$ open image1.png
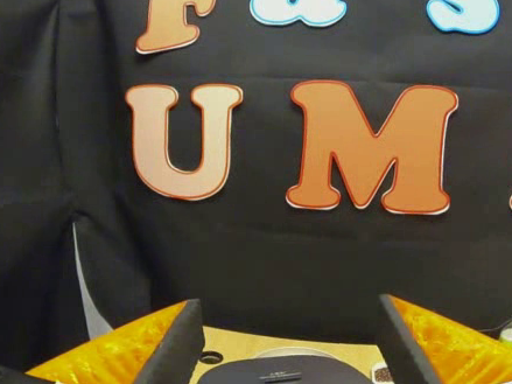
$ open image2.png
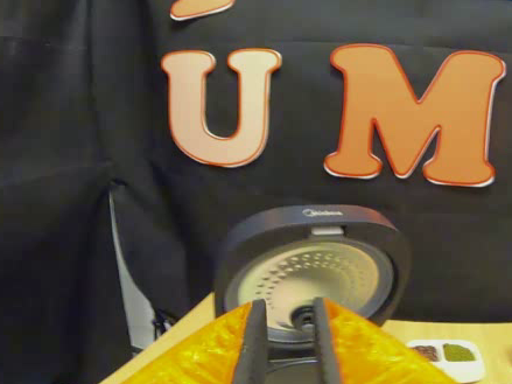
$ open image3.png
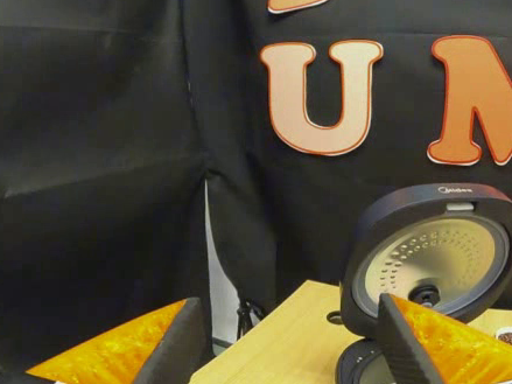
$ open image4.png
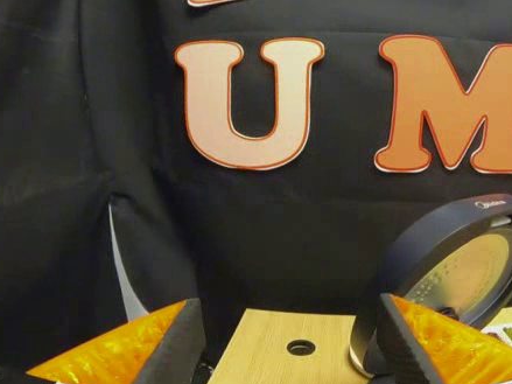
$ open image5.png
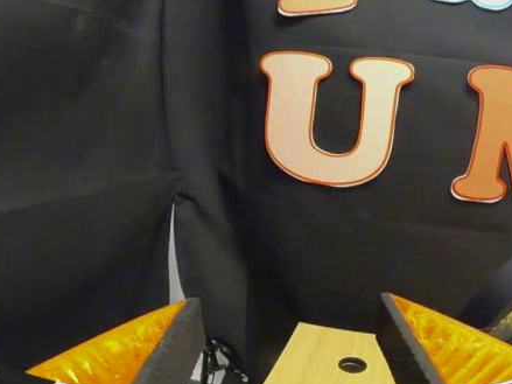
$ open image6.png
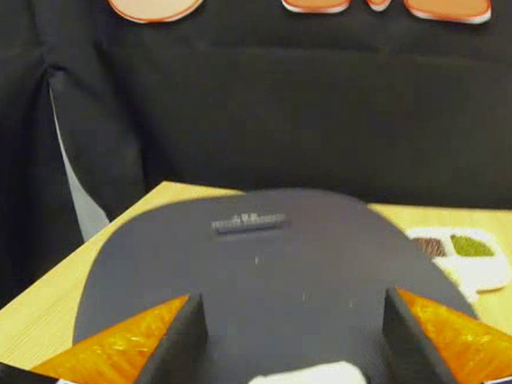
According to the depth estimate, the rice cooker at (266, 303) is 0.18 m from the camera.
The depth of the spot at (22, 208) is 0.86 m.
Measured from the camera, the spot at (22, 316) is 0.41 m away.
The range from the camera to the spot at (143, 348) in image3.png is 0.11 m.
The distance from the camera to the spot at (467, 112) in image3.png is 0.67 m.
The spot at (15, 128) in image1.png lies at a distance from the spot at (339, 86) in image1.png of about 0.82 m.
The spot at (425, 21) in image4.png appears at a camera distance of 0.62 m.
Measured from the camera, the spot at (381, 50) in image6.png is 0.56 m away.
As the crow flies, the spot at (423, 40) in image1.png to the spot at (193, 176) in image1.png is 0.64 m.
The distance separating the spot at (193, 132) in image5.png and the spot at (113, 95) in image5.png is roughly 0.25 m.
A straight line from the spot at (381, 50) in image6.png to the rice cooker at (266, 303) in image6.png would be 0.54 m long.
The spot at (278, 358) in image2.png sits 0.45 m from the camera.
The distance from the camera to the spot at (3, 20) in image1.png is 0.72 m.
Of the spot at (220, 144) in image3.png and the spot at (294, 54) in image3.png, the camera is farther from the spot at (220, 144) in image3.png.
